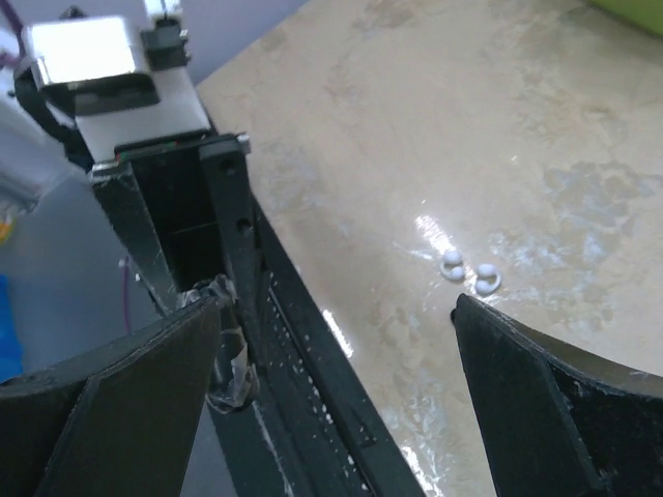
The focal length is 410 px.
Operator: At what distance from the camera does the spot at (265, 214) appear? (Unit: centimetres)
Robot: 50.2
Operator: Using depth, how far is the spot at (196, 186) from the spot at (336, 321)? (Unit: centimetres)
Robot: 23.3
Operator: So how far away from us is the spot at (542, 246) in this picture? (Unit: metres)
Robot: 0.371
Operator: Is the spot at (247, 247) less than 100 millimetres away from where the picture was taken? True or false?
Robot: False
